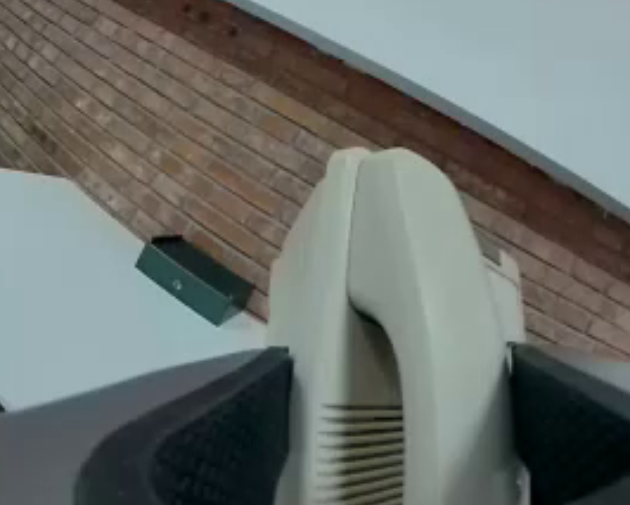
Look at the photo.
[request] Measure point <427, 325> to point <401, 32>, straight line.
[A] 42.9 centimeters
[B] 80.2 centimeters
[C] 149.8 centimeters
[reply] B
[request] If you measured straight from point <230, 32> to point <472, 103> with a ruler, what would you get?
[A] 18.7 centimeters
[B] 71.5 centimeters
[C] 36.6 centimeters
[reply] B
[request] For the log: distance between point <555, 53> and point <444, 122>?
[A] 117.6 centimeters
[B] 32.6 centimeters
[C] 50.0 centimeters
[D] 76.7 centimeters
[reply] B
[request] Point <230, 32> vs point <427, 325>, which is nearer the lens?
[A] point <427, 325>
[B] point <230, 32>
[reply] A
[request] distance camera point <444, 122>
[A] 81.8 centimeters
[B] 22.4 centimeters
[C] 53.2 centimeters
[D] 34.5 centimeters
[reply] A
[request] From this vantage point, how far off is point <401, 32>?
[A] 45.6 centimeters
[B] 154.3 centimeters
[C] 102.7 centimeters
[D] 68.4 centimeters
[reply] D
